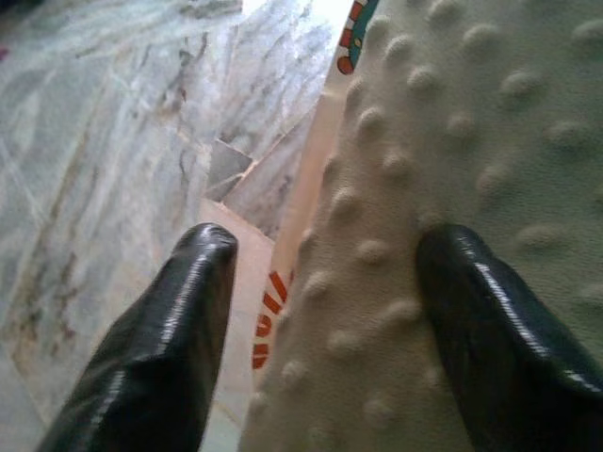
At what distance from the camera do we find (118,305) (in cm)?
61.4

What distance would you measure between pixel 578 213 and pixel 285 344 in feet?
0.253

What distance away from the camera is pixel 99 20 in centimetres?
106.3

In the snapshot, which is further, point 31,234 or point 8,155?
point 8,155

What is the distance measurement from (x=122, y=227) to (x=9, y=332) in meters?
0.247

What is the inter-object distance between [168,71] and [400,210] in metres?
0.914

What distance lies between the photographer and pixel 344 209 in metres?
0.105

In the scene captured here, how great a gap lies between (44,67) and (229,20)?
1.716 ft

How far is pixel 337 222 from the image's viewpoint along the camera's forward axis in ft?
0.344

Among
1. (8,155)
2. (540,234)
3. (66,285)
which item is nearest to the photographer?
(540,234)

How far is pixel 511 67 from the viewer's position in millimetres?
98

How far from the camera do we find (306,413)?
0.092 metres

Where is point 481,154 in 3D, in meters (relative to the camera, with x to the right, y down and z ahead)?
(0.045, -0.019, 0.098)

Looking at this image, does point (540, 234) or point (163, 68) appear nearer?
point (540, 234)

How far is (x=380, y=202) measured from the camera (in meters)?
0.103

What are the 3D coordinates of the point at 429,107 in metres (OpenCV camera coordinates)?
(0.033, -0.032, 0.103)

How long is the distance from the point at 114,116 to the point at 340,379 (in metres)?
0.913

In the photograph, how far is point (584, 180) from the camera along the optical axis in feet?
0.293

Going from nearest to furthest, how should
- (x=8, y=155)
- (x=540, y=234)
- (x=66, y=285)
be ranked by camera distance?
(x=540, y=234) → (x=66, y=285) → (x=8, y=155)

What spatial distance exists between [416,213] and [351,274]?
0.076 ft

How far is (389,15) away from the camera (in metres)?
0.118

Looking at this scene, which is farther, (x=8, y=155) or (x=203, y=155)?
(x=8, y=155)

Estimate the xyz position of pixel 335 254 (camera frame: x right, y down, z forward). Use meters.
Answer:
(0.008, 0.007, 0.103)
